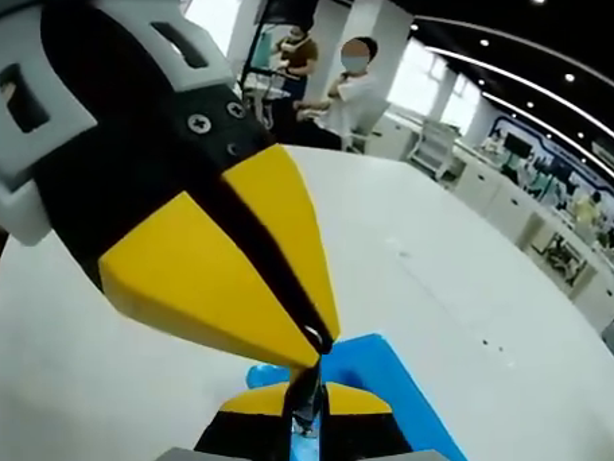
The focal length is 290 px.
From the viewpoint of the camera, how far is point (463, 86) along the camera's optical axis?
4472 mm

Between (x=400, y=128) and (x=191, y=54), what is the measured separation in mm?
2994

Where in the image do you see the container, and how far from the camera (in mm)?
(388,394), 203 mm

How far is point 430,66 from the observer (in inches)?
161.00

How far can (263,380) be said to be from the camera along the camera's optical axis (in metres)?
0.168

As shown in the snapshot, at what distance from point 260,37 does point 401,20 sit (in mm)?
2745

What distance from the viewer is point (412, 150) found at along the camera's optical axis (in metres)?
2.594

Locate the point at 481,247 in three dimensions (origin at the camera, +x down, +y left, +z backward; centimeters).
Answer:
(3.7, -42.7, -60.3)

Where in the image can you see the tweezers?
(303, 388)

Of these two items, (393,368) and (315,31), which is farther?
(315,31)

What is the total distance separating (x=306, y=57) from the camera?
2.059 m

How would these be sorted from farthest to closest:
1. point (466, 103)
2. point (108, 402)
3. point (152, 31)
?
point (466, 103), point (108, 402), point (152, 31)

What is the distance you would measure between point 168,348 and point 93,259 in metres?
0.216

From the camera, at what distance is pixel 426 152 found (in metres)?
2.483

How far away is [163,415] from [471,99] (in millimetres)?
6307

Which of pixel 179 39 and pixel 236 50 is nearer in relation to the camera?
pixel 179 39

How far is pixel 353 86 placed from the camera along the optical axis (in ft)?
5.482

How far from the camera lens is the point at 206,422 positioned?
0.168 m

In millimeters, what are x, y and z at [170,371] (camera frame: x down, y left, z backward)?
(114, 112, -193)
